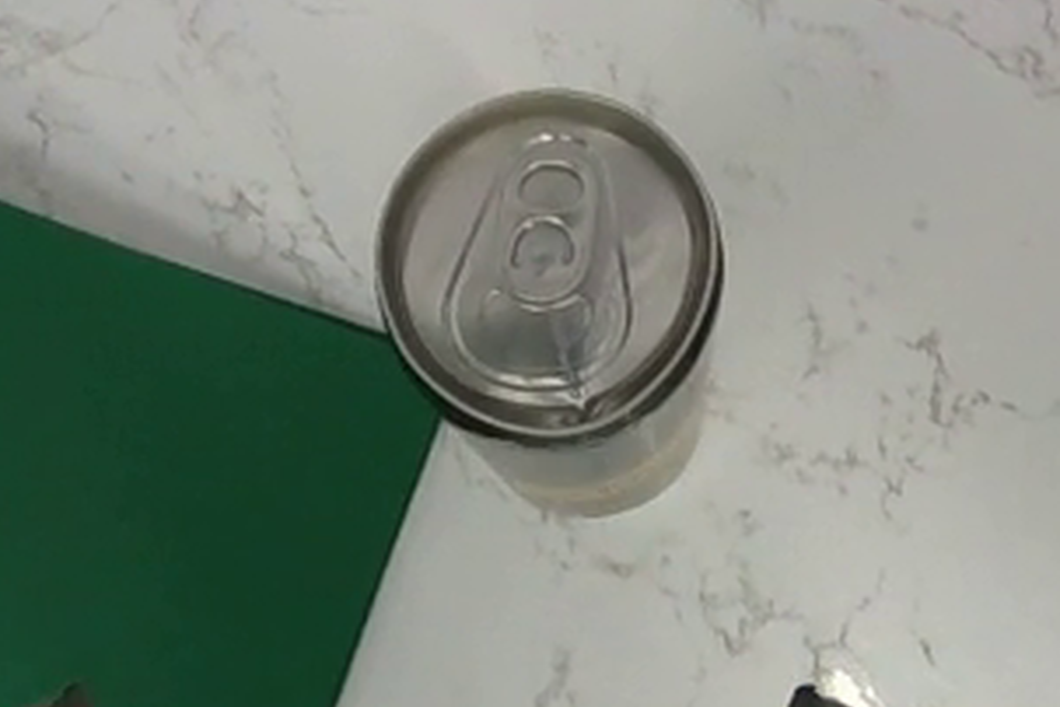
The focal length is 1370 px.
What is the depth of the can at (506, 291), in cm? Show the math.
True size ≈ 5.3 cm
Edge pixels: (379, 272), (711, 324)
Size in the image = √((711 - 379)² + (324 - 272)²) = 336 px
Distance from the camera = focal length × true size / size in the image = 1370 × 5.3 / 336 = 21.6 cm
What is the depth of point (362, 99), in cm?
37.5
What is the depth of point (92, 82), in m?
0.390
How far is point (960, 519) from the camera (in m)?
0.339
